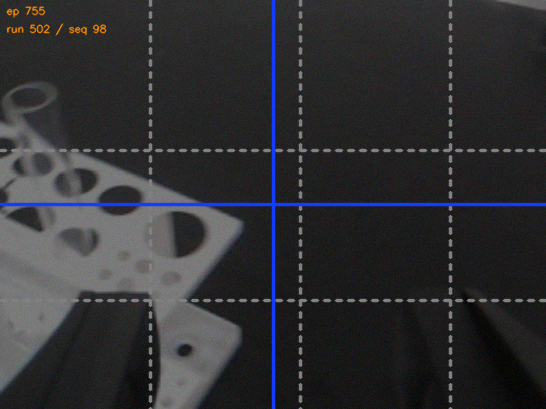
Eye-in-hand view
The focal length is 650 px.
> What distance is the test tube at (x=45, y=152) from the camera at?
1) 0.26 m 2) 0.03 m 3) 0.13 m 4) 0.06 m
1)
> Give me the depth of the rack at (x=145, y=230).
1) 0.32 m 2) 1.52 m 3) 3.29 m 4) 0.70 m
1)
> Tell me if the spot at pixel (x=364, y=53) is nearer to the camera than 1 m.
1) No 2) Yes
2)
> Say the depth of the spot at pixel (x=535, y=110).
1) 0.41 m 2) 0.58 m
2)
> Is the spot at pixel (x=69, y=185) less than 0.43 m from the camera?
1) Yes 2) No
1)
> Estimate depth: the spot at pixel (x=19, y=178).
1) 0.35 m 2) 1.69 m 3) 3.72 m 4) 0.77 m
1)
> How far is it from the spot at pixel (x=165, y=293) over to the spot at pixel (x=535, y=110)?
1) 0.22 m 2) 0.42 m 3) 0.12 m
2)
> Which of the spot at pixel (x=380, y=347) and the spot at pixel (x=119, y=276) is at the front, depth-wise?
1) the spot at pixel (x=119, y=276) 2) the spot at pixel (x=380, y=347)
1)
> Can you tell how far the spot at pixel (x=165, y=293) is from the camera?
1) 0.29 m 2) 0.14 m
1)
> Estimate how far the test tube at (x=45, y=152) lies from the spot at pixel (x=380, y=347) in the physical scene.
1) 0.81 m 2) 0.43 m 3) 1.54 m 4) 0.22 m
4)
